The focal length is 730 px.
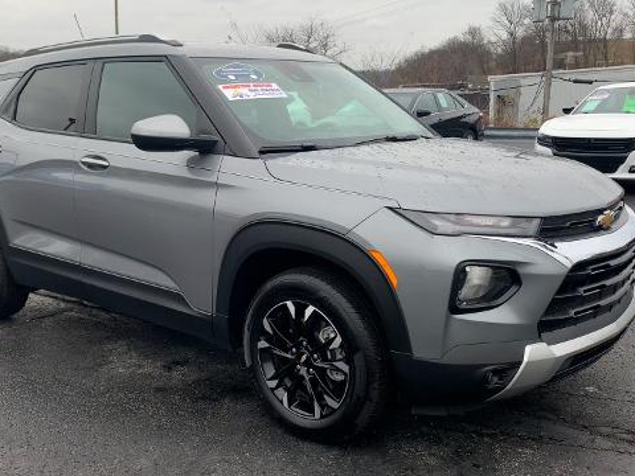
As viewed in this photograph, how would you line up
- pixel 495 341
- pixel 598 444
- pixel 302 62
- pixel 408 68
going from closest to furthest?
pixel 495 341 < pixel 598 444 < pixel 302 62 < pixel 408 68

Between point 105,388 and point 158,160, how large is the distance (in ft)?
4.01

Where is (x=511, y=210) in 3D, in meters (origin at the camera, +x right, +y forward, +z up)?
(0.72, 2.74, 0.10)

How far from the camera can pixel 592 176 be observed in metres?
3.34

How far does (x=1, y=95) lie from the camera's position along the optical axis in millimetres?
4629

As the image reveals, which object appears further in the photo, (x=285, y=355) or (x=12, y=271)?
(x=12, y=271)

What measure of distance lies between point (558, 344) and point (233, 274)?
1.37 meters

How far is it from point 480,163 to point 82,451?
212 centimetres

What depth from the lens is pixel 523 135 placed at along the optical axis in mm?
19459

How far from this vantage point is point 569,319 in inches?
112

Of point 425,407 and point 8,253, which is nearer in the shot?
point 425,407

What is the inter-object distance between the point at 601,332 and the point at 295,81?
1985 millimetres

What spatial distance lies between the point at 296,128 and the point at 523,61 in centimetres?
5591

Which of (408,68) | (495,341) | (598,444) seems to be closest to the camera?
(495,341)

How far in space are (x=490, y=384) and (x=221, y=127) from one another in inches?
64.2

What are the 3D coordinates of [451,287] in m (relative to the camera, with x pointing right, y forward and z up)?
(0.48, 2.62, -0.18)

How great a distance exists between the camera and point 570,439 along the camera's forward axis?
3.20 meters

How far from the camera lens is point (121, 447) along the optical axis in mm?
3126

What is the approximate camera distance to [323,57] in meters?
4.54

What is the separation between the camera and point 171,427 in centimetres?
331

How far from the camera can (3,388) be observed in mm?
3752

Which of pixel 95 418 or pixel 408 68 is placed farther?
pixel 408 68

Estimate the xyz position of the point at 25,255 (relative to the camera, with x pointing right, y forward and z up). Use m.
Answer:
(-1.72, 4.27, -0.11)
